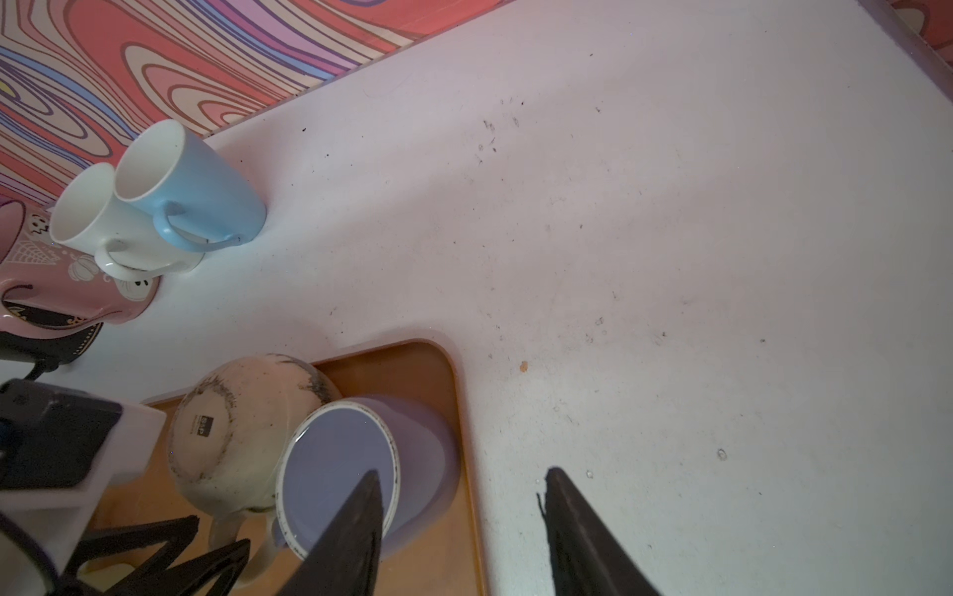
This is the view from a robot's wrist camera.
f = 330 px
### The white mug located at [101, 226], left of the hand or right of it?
left

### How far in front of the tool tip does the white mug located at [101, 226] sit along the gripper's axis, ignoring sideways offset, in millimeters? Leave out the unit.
232

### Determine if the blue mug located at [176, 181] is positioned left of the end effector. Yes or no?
Yes

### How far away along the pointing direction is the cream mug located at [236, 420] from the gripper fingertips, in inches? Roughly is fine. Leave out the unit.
4

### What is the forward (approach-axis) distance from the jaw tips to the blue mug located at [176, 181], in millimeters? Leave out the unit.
242

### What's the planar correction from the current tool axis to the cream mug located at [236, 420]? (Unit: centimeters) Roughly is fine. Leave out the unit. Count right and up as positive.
[-14, -7]

